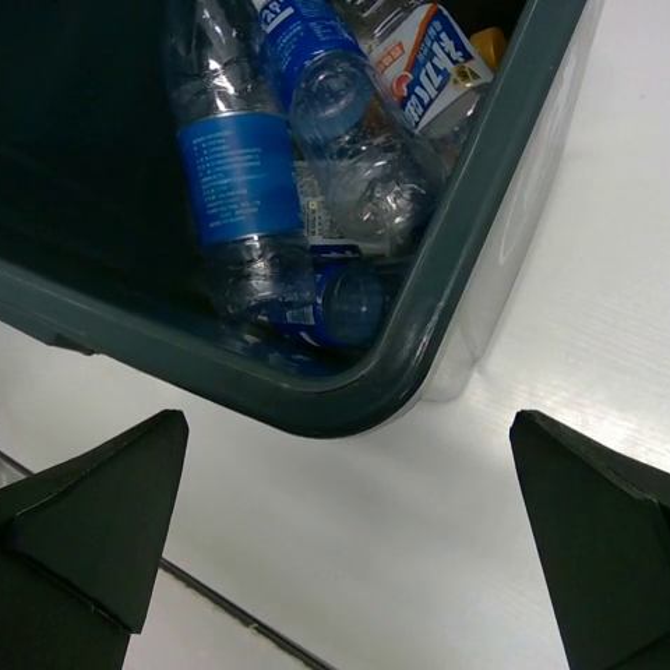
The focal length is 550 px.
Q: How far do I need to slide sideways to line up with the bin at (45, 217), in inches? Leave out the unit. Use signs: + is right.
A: -6.3
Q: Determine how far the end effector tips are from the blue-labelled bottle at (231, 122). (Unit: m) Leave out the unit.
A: 0.211
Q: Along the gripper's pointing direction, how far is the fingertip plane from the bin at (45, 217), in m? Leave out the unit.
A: 0.158
